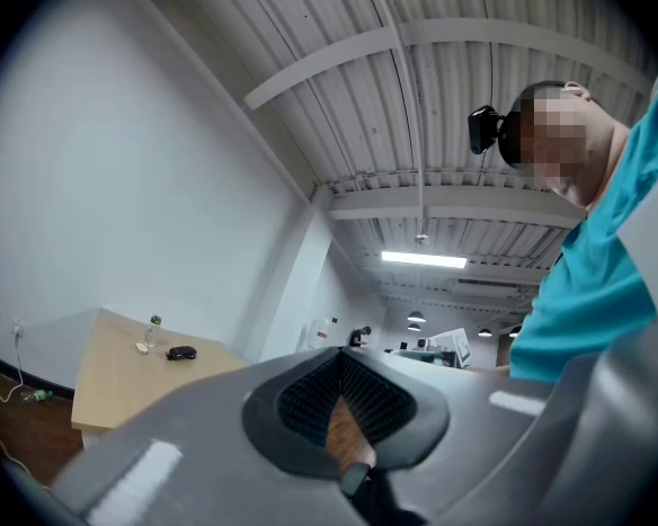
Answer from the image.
(1) Which is more close to camera, the spot at pixel (421, 308) or the spot at pixel (291, 142)? Reply in plain English.
Solution: It's the spot at pixel (291, 142).
(2) how far away is the spot at pixel (299, 332) from the camera in this shot
Reply in plain English.
Solution: Estimated at 1.72 metres.
(3) Pick the nearer of the spot at pixel (283, 203) and the spot at pixel (212, 270). Reply in plain English.
Solution: The nearer one is the spot at pixel (212, 270).
(4) From the spot at pixel (429, 207), how far is the spot at pixel (291, 142)? Reply in plain English.
Solution: Around 1.52 metres.
(5) Camera-to-spot at pixel (336, 189) range? Reply in plain English.
Solution: 2.03 metres from the camera.
